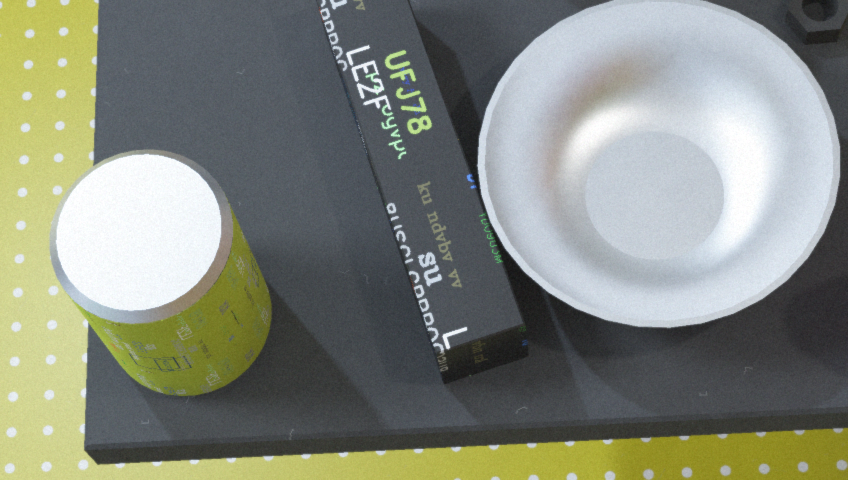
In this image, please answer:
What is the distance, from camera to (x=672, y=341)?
866 millimetres

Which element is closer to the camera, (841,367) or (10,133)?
(841,367)

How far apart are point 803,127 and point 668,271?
0.281ft

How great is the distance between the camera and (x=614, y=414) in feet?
2.809

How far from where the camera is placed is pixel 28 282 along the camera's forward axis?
158.9 cm

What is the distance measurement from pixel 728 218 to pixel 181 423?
0.258 metres

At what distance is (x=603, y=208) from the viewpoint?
88.6cm

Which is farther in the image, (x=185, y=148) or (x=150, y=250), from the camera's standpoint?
(x=185, y=148)

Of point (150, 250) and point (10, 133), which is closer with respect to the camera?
point (150, 250)

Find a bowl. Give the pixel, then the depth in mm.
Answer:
[659,161], 892 mm

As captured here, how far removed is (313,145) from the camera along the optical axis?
0.912 metres

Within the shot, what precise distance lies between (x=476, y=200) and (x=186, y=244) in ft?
0.443

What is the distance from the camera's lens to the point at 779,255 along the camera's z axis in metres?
0.849

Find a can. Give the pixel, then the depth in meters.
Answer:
(162, 271), 0.778 meters

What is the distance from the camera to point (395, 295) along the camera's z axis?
88.3 cm

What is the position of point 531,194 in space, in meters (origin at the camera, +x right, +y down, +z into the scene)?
(0.048, -0.020, 0.879)

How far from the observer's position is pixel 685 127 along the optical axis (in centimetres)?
89.6

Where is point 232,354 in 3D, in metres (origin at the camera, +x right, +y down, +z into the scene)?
(-0.082, 0.049, 0.846)

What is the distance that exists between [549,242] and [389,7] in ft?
0.416
